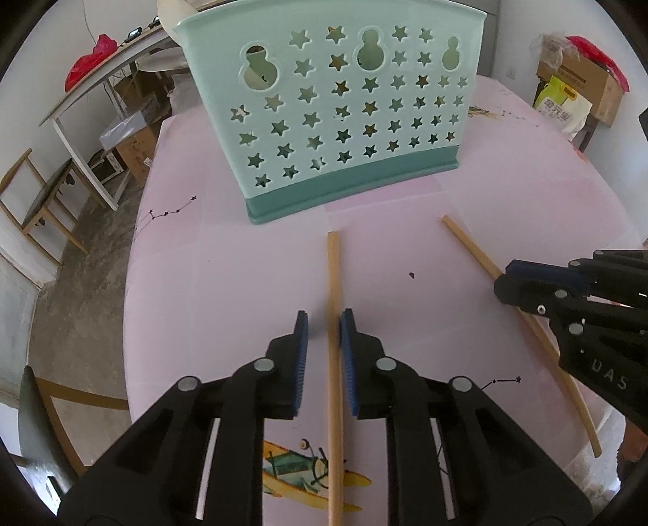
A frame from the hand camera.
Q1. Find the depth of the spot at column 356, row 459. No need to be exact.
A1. Roughly 92 millimetres.

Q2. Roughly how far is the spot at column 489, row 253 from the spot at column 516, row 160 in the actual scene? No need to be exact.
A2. Roughly 153 millimetres.

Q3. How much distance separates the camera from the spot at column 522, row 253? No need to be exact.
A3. Roughly 142 millimetres.

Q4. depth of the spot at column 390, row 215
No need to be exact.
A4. Roughly 169 millimetres.

